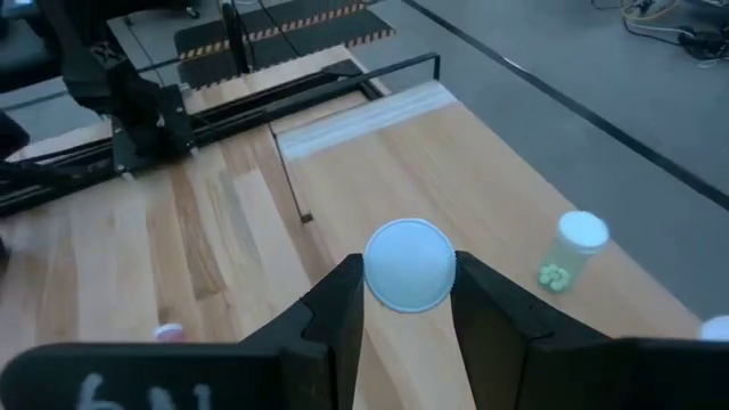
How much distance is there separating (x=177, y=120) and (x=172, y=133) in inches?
1.30

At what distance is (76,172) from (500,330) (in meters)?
0.688

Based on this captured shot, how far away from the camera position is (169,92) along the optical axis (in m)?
0.662

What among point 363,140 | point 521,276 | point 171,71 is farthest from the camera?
point 171,71

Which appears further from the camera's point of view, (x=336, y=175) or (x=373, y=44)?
(x=373, y=44)

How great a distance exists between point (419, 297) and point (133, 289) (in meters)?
0.471

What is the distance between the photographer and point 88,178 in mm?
570

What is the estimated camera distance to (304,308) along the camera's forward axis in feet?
0.232

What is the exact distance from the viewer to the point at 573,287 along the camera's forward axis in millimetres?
255

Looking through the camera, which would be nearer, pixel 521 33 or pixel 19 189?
pixel 19 189

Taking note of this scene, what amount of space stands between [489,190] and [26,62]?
95.8 cm

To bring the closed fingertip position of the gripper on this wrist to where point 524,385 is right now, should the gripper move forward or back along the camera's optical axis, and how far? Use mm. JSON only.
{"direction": "back", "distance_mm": 45}

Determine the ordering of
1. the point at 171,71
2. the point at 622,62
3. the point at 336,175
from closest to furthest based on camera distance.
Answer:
the point at 336,175 → the point at 622,62 → the point at 171,71

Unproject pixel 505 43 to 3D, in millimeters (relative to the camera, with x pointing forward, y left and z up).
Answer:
(2526, -933, 1123)

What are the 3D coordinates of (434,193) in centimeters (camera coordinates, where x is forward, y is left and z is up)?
(32.0, -5.6, 1.2)

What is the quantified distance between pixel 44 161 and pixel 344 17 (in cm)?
266.9

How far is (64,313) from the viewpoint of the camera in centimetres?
43.7

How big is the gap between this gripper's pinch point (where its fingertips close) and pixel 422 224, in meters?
0.016

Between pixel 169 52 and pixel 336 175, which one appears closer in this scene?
pixel 336 175

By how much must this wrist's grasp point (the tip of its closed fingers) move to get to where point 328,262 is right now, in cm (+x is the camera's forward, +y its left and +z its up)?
(34.8, 6.0, -4.9)

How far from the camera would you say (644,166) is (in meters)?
1.713

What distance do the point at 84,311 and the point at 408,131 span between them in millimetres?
434

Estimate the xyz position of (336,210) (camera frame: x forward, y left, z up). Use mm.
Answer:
(317, 28, -2)

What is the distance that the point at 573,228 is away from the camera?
0.217 metres

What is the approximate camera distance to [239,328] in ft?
1.344

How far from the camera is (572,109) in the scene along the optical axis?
2026 mm

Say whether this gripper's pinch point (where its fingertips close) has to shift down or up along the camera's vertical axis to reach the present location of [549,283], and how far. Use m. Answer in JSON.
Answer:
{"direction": "down", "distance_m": 0.034}
